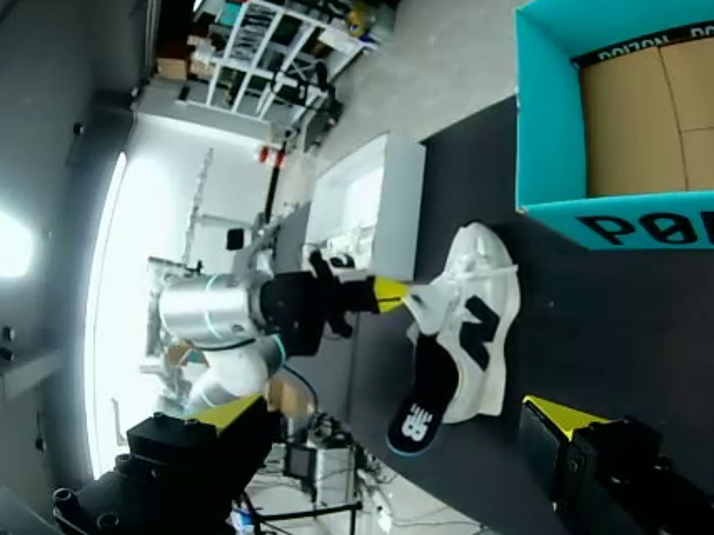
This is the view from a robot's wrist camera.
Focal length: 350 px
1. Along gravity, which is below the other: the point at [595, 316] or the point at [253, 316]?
the point at [595, 316]
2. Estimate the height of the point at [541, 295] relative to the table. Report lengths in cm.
0.0 centimeters
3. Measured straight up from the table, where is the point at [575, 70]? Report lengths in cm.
1.9 centimeters
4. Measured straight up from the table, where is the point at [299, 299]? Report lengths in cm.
27.1 centimeters
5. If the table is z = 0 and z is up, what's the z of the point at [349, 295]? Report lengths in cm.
20.6 centimeters
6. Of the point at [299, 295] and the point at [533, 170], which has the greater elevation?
the point at [299, 295]
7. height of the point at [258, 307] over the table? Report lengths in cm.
30.7 centimeters
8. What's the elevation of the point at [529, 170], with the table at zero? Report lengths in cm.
14.1 centimeters
